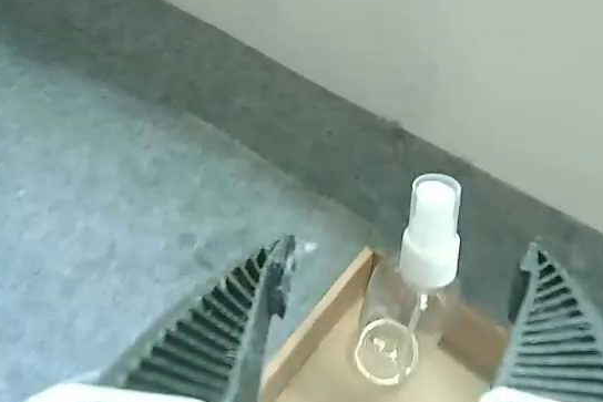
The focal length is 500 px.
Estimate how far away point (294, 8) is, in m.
0.391
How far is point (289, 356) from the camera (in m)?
0.248
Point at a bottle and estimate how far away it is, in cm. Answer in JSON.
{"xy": [412, 296], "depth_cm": 20.9}
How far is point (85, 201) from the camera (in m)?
0.334
